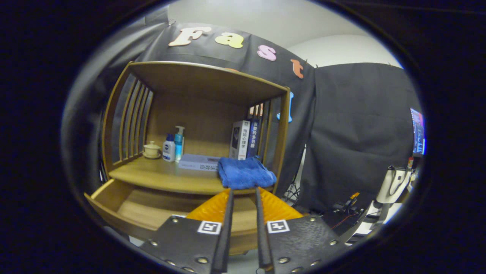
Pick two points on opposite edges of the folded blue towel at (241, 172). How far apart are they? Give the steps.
Physical size ≈ 17.3 cm
Opposite edges: (218, 173), (272, 172)
Apparent size = sqrt((272 - 218)^2 + (173 - 172)^2) = 54 px
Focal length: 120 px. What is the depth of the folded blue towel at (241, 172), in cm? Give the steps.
Distance = focal length * physical size / apparent size = 120 * 17.3 / 54 = 38.4 cm
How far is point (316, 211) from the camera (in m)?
0.977
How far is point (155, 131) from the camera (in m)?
0.516
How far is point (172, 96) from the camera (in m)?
0.529
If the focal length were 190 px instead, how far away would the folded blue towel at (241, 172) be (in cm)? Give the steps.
Distance = focal length * physical size / apparent size = 190 * 17.3 / 54 = 60.9 cm
